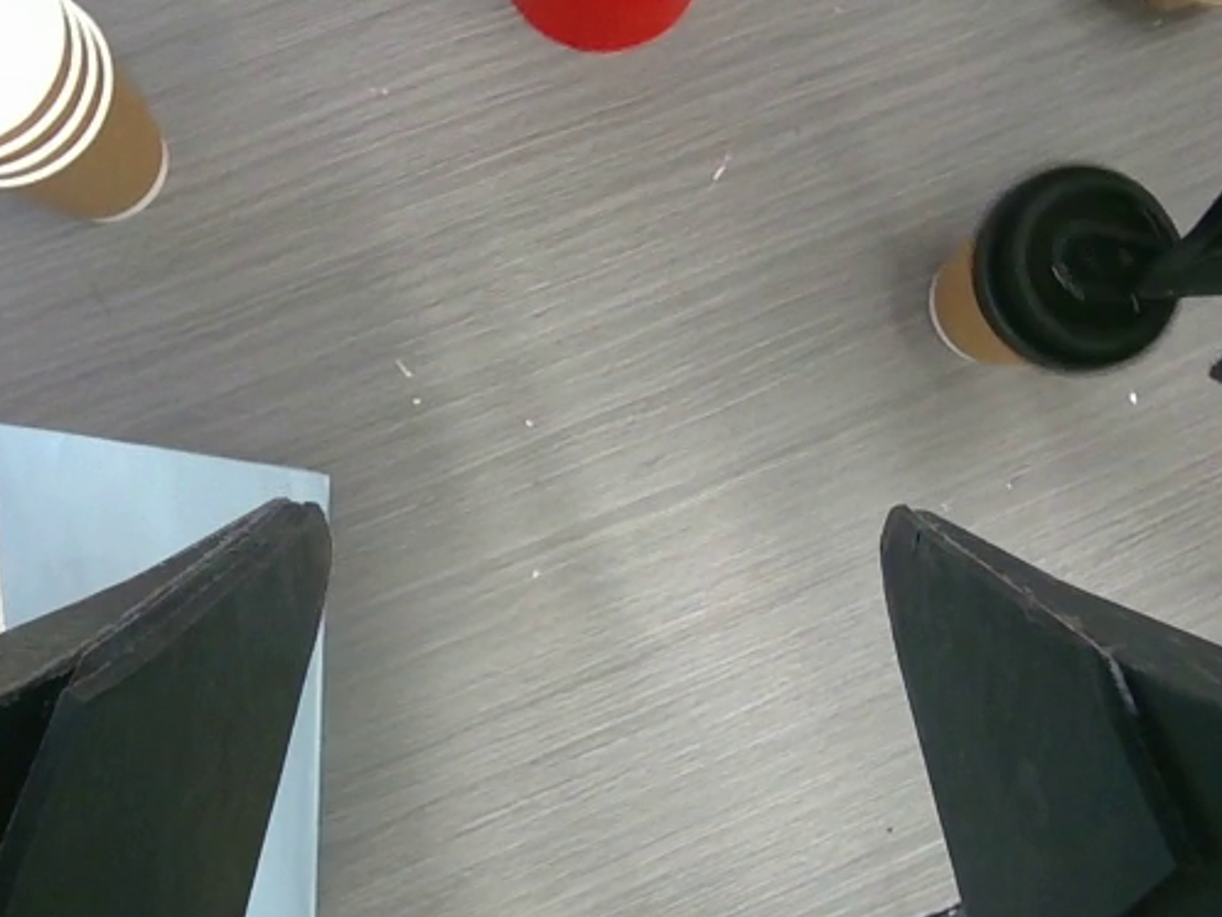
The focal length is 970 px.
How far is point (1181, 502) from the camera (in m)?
0.483
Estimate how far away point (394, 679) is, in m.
0.457
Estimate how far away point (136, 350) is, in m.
0.473
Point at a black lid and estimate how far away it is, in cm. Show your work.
Location: (1073, 234)
Edges: (1075, 165), (1075, 369)
Span in the image = 369 − 165 = 204 px
Real span ≈ 8.4 cm
Depth = focal length × real span ÷ span in the image = 970 × 8.4 ÷ 204 = 39.9 cm
